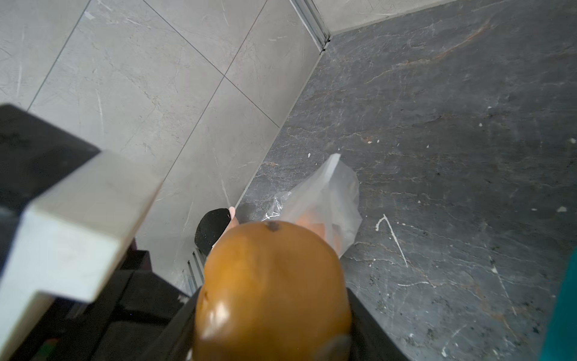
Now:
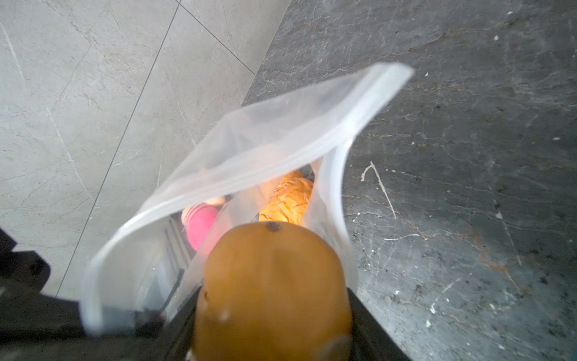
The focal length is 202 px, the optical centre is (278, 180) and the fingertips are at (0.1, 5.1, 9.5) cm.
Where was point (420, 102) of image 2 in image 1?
[424, 168]
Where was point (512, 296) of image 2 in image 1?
[511, 343]
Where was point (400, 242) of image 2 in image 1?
[412, 288]
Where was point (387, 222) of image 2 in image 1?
[400, 269]
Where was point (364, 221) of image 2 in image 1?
[379, 267]
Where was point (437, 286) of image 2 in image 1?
[446, 331]
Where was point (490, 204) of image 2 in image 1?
[487, 260]
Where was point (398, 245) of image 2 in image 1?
[410, 291]
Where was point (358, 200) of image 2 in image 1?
[373, 247]
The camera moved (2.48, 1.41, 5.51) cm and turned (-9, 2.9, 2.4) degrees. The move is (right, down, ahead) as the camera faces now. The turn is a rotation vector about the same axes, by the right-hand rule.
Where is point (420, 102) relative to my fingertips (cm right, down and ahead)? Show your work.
Match in image 1: (424, 168)
Lens distortion: small, but non-square pixels can throw off triangulation
Depth ≈ 22.6 cm
Right of the camera ≈ 16.0 cm
Down from the camera ≈ -8.2 cm
From the fingertips = (right, down, depth) - fingertips = (16.0, -8.2, 22.6) - (0.1, 5.1, 9.5) = (15.9, -13.3, 13.1) cm
Between the fingers? no
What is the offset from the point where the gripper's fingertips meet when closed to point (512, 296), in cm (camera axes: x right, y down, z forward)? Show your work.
Match in image 1: (511, 343)
Lens distortion: small
With the camera's turn undone = (511, 343) rotated by (9, -2.9, -2.4) degrees = (473, 282)
Parallax in x = 473 - 512 = -39 px
Pixels from centre = 473 - 278 = 195 px
Depth = (focal length * move right - pixels from centre * move ahead) / parallax = (202 * 2.48 - 195 * 5.51) / (-39) = (500.96 - 1074.45) / (-39) = -573.49 / (-39) = 14.7 cm
Right of the camera ≈ 17.1 cm
Down from the camera ≈ 7.9 cm
From the fingertips = (right, down, depth) - fingertips = (17.1, 7.9, 14.7) - (0.1, 5.1, 9.5) = (17.0, 2.8, 5.2) cm
Between the fingers? no
